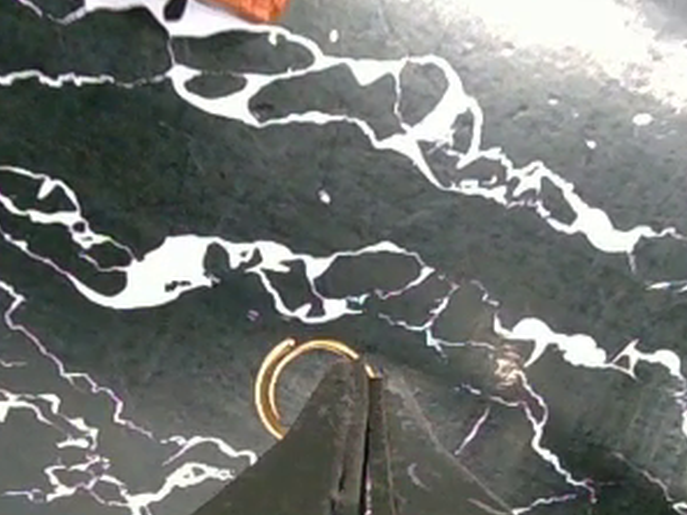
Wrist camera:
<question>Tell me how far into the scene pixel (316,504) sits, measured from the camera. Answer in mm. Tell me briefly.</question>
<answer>Pixel (316,504) appears at a camera distance of 91 millimetres.</answer>
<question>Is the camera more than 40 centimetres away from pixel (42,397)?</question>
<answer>nope</answer>
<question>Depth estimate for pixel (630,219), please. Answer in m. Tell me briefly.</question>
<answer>The camera is separated from pixel (630,219) by 0.242 metres.</answer>
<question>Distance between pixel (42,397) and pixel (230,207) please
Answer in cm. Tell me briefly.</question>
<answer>Measured point to point, pixel (42,397) and pixel (230,207) are 6.8 centimetres apart.</answer>
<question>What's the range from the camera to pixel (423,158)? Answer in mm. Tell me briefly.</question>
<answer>Seen from the camera, pixel (423,158) lies at a depth of 230 millimetres.</answer>
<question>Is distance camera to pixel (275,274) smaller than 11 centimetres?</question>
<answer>nope</answer>
